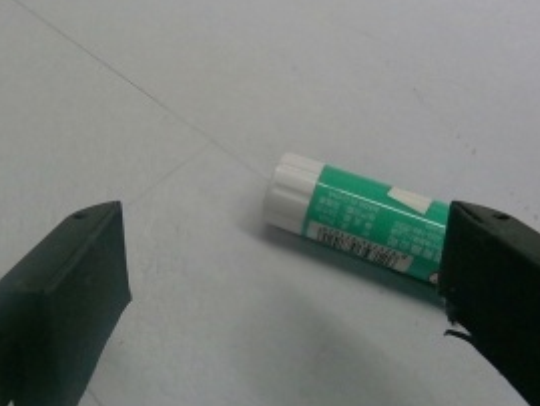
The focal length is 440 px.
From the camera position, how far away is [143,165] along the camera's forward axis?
17.0 centimetres

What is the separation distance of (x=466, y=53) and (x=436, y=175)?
8.8cm

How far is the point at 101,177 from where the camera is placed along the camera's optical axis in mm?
166

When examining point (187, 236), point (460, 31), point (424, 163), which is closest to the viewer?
point (187, 236)

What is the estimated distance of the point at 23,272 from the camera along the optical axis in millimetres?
67

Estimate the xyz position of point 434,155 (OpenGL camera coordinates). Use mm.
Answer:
(68, 20, -184)

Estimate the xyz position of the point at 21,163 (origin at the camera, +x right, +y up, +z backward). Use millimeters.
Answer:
(-99, 16, -167)

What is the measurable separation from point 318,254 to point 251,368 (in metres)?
0.04

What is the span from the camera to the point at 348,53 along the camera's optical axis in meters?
0.22

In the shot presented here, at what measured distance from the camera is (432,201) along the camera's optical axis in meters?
0.14

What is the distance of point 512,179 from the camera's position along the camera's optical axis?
0.589 feet

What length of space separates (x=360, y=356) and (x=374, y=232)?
3.8 cm

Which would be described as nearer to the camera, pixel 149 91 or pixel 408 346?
pixel 408 346

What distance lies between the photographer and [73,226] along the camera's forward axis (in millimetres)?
83

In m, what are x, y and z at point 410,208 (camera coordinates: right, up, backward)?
(0.043, -0.002, -0.137)

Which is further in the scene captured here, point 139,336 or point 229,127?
point 229,127

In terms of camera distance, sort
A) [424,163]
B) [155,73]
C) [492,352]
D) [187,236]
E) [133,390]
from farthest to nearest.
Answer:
[155,73] > [424,163] > [187,236] > [133,390] > [492,352]

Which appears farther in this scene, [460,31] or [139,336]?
[460,31]

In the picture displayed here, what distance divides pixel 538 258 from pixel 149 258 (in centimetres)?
11.3

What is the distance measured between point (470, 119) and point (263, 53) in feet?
0.33

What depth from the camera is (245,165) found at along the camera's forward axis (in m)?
0.17

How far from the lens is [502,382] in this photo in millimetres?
134

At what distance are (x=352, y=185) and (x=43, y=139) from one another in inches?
4.98
